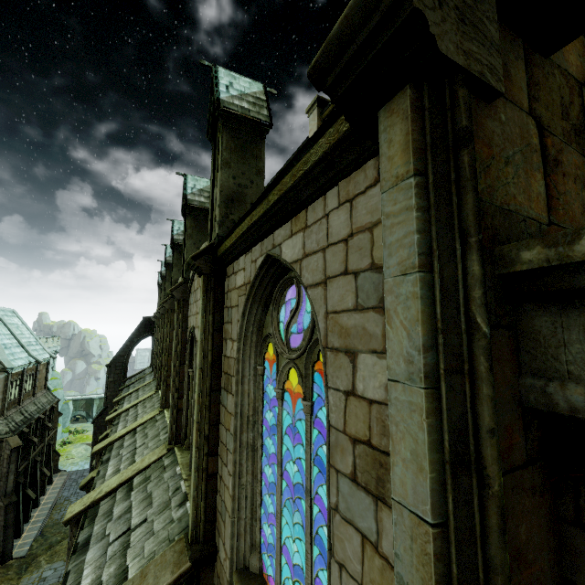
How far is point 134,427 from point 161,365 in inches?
272

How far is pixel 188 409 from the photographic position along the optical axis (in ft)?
37.3

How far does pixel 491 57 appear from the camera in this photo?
1595 millimetres

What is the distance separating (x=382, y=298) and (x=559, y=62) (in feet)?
7.42

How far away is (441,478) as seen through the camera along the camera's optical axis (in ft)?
4.28

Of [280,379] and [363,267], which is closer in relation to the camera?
[363,267]

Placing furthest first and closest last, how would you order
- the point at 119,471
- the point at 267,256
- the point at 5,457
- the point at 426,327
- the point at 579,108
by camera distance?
1. the point at 5,457
2. the point at 119,471
3. the point at 267,256
4. the point at 579,108
5. the point at 426,327

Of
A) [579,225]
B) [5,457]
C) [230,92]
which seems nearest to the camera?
[579,225]

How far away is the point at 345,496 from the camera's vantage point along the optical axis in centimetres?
255

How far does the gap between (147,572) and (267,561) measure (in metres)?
2.83

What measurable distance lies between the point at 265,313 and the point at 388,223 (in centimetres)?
410

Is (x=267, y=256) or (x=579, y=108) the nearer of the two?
(x=579, y=108)

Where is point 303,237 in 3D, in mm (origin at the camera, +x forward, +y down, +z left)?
(3582, -677, -140)

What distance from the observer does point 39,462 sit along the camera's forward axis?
31922 millimetres

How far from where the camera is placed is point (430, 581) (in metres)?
1.26

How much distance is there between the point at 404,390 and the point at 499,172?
1338mm

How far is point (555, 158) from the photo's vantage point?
6.61 ft

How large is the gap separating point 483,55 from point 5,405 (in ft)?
122

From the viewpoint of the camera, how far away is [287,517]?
5910 millimetres

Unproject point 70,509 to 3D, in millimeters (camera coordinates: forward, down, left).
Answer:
(9961, 7393, 7549)

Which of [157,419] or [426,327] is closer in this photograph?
[426,327]

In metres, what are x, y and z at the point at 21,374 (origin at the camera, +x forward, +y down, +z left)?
(28.97, 8.10, 26.84)

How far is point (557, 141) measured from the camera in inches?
81.1
